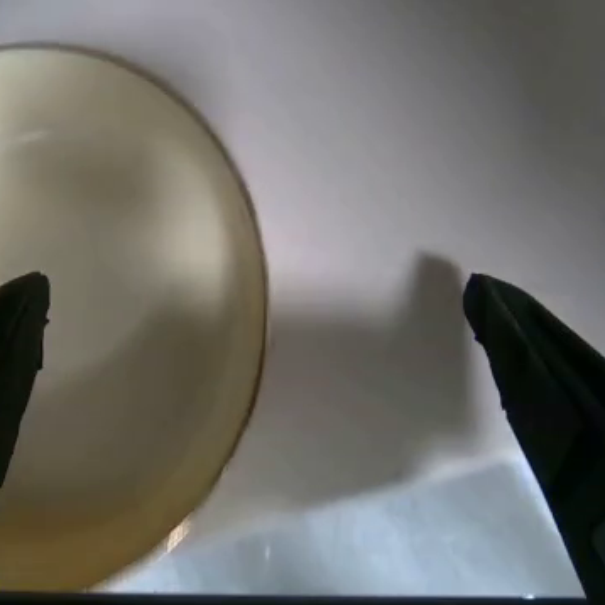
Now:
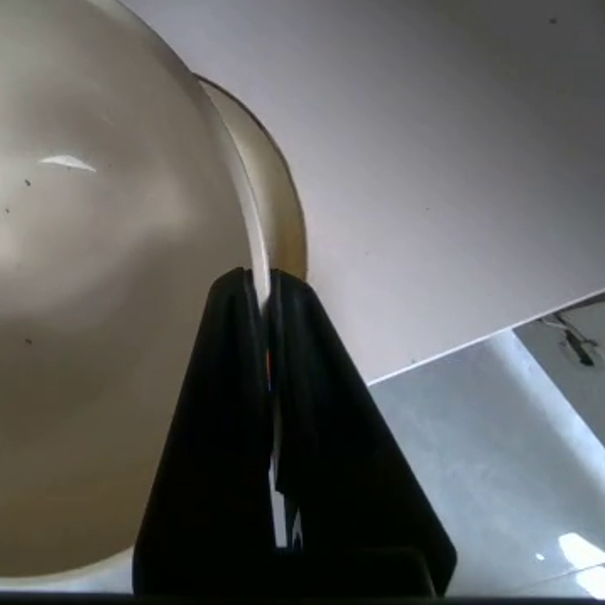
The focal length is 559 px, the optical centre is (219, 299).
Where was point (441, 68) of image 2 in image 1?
[462, 89]
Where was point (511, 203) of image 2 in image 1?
[538, 269]
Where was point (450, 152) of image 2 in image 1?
[465, 196]
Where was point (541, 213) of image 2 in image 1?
[577, 286]
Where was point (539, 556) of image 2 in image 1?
out of view
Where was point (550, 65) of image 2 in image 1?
[599, 98]
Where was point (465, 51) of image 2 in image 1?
[493, 71]
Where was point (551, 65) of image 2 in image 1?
[601, 98]
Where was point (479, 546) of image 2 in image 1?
out of view
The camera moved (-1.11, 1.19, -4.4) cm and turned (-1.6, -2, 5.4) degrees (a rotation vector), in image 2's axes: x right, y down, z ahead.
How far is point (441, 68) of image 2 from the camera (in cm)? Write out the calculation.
Match in image 1: (462, 89)
Lens distortion: small
Without the rotation = (462, 89) rotated by (1.6, 2, -5.4) degrees = (466, 44)
Disparity in x = 466 - 441 = 25 px
Pixels from centre = 466 - 219 = 247 px
Depth = (focal length * move right - pixels from centre * move ahead) / disparity = (559 * (-1.11) - 247 * (-4.4)) / 25 = (-620.49 - (-1086.8)) / 25 = 466.31 / 25 = 18.7 cm
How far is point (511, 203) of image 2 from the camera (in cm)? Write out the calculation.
Match in image 1: (538, 269)
Lens distortion: small
Without the rotation = (538, 269) rotated by (1.6, 2, -5.4) degrees = (560, 221)
Disparity in x = 560 - 511 = 49 px
Pixels from centre = 560 - 219 = 341 px
Depth = (focal length * move right - pixels from centre * move ahead) / disparity = (559 * (-1.11) - 341 * (-4.4)) / 49 = (-620.49 - (-1500.4)) / 49 = 879.91 / 49 = 18.0 cm
